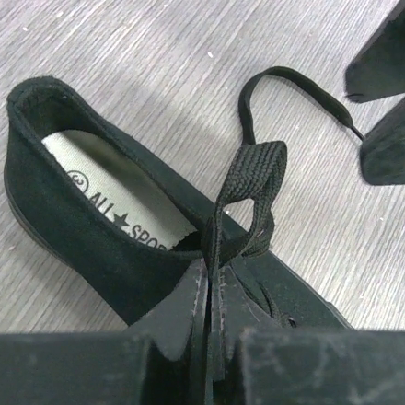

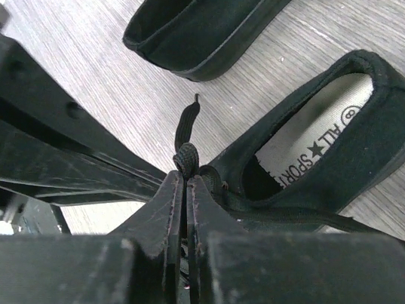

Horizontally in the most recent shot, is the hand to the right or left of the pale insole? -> left
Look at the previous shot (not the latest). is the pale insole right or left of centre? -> left
